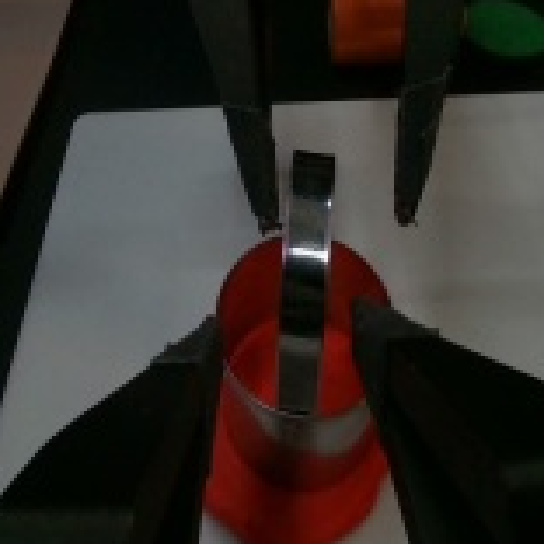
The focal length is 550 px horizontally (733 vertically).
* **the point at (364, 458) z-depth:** 7 inches
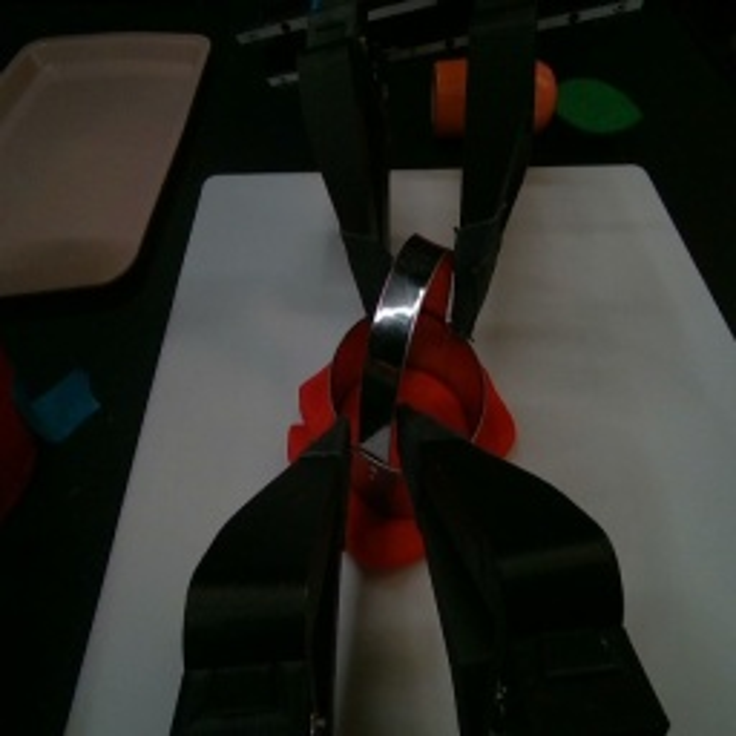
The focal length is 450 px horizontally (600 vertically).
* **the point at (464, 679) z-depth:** 4 inches
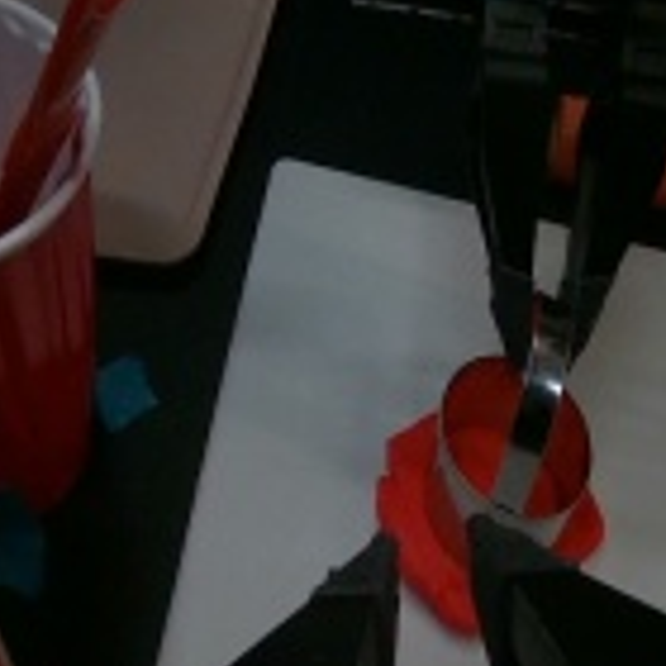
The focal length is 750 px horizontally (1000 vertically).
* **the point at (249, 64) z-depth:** 17 inches
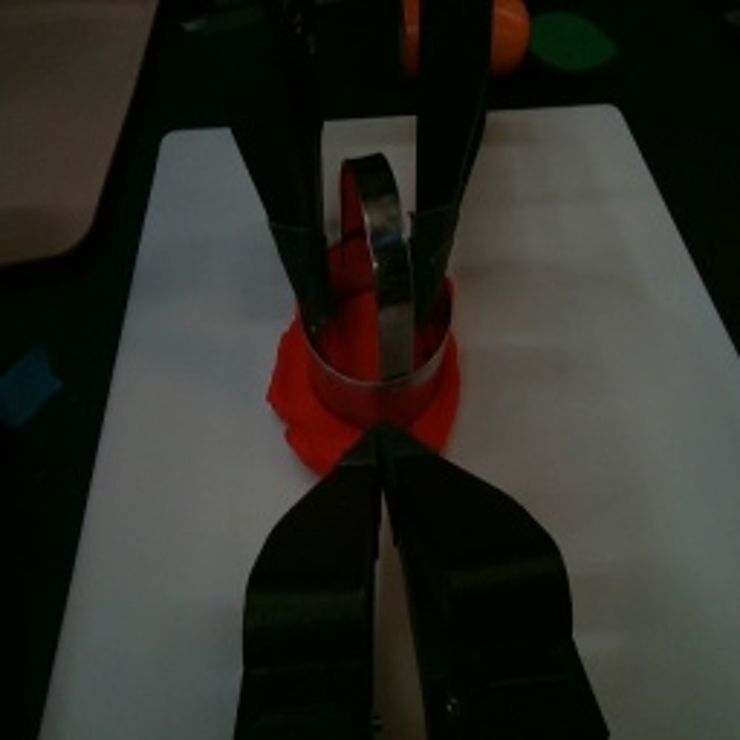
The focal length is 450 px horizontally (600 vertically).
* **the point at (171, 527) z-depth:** 7 inches
